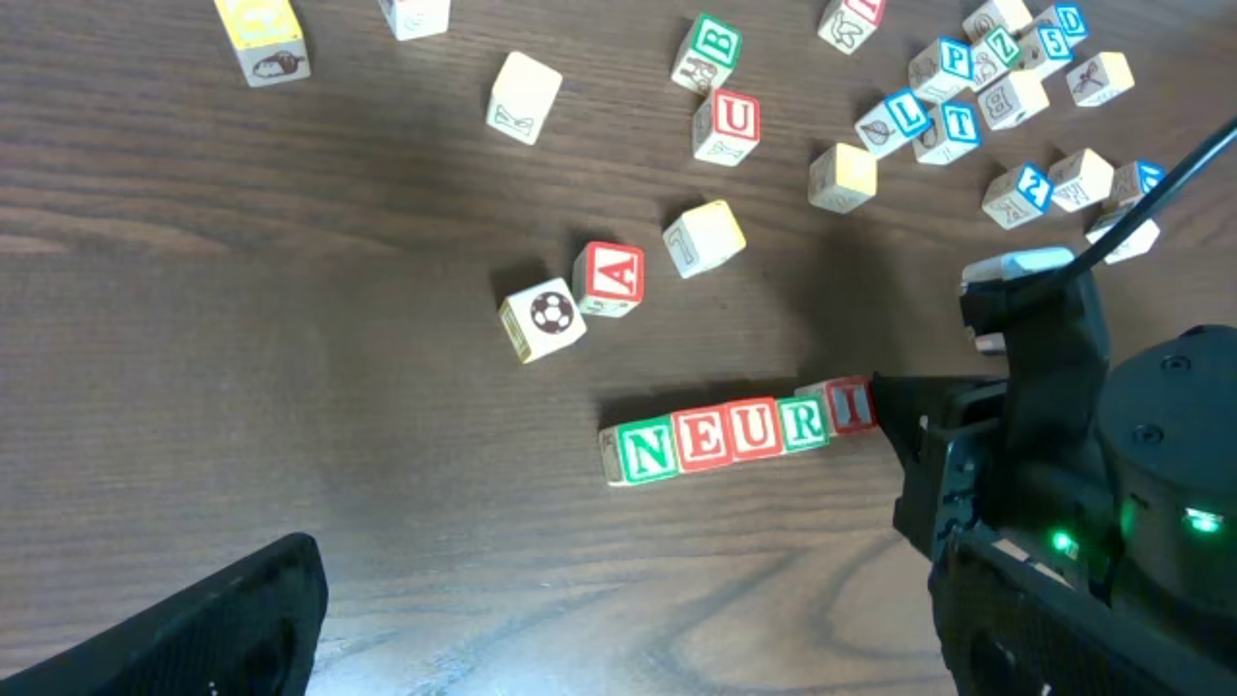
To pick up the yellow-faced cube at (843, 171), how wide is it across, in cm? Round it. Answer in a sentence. Width-wise, the yellow-faced cube at (843, 171) comes in at 4 centimeters.
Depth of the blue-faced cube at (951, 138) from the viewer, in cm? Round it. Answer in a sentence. The distance between the camera and the blue-faced cube at (951, 138) comes out to 43 centimeters.
